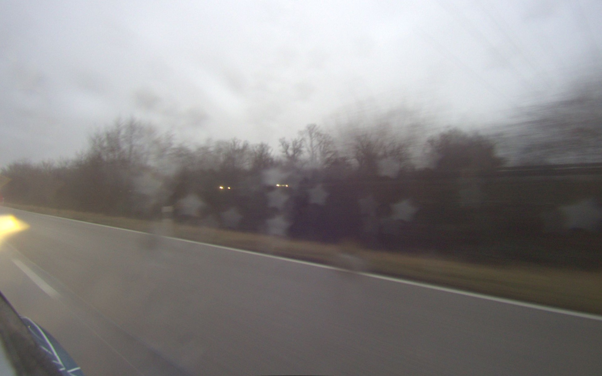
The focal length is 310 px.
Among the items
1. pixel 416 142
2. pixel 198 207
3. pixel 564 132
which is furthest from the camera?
pixel 198 207

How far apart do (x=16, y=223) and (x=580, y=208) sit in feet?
80.6

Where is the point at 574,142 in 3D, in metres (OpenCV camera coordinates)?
(7.91, -1.24, 8.90)

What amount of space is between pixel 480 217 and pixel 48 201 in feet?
147

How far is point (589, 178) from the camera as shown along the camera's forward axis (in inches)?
306

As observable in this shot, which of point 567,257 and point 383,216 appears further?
point 383,216

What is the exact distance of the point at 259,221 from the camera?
46.9 ft

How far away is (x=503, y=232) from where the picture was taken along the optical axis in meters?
8.64

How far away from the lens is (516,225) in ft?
27.2

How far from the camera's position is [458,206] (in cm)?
1038

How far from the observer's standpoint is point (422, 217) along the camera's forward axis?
9.68 m

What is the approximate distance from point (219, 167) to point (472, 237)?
13.5 metres

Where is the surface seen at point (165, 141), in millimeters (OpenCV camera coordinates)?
(-12237, -4160, 29287)

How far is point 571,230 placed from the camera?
25.5 ft

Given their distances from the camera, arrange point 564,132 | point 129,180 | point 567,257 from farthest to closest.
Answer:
1. point 129,180
2. point 564,132
3. point 567,257

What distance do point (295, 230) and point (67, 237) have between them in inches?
319

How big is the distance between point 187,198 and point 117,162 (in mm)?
12510

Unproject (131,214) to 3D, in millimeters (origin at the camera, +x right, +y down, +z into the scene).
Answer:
(-12981, 2143, 24631)

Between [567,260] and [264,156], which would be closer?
[567,260]

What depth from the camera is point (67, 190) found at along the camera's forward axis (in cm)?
3496

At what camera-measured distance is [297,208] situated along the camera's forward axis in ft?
44.0

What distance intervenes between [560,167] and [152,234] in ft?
41.2

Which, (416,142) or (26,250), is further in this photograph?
(416,142)
